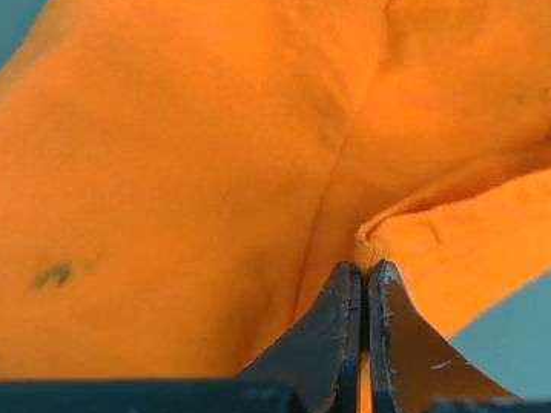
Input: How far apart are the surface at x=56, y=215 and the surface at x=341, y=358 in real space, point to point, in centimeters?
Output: The distance is about 10.4 centimeters.
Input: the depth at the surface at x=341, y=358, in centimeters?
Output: That's 8.7 centimeters.
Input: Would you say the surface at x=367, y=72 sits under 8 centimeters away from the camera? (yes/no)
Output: No.
